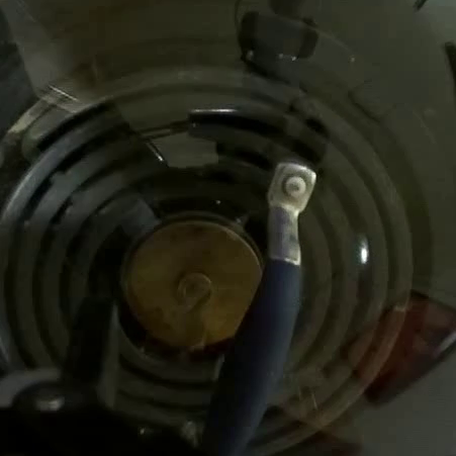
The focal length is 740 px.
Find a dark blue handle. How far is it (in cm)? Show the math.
Pixel: (253, 368)
Edge pixels: (230, 350), (283, 373)
Size in the image = √((283 - 230)² + (373 - 350)²) = 58 px
Actual size ≈ 1.8 cm
Depth = focal length · actual size / size in the image = 740 · 1.8 / 58 = 23.0 cm
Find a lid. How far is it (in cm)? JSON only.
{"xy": [239, 31], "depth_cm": 28.9}
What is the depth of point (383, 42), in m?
0.29
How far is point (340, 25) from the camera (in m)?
0.29
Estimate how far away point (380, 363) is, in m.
0.35
